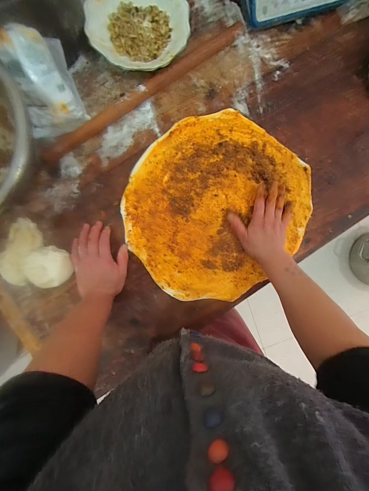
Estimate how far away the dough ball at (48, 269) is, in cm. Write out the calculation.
Edge pixels: (23, 268), (73, 268)
Actual span ~ 9.8 cm
Span in the image = 73 - 23 = 50 px
Focal length ~ 220 px
Depth = focal length * actual span / span in the image = 220 * 9.8 / 50 = 43.1 cm
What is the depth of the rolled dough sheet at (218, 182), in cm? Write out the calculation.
Edge pixels: (120, 204), (313, 205)
Actual span ~ 40.8 cm
Span in the image = sqrt((313 - 120)**2 + (205 - 204)**2) = 193 px
Depth = focal length * actual span / span in the image = 220 * 40.8 / 193 = 46.5 cm
